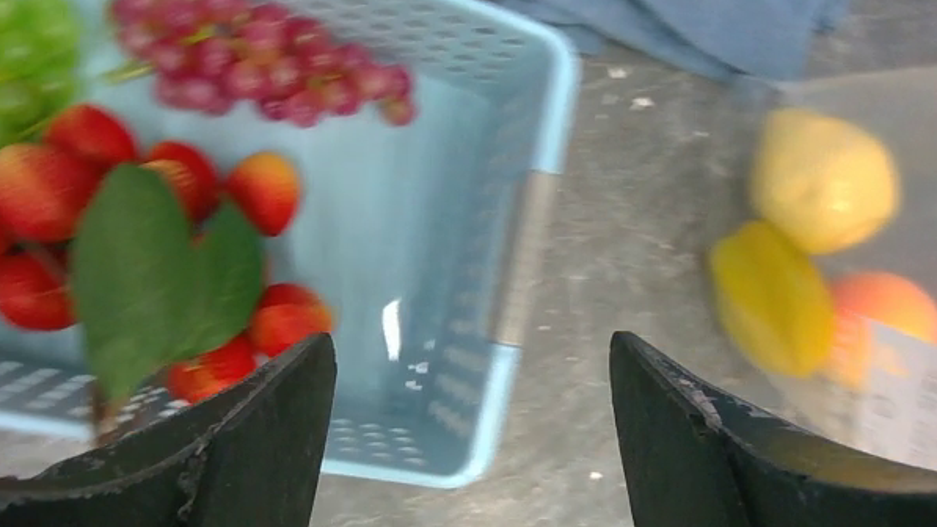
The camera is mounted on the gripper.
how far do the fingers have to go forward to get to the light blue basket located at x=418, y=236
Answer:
15.0 cm
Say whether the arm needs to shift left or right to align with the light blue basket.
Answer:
left
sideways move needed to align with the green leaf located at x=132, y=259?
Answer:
left 11.5 cm
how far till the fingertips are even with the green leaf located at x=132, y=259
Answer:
5.5 cm
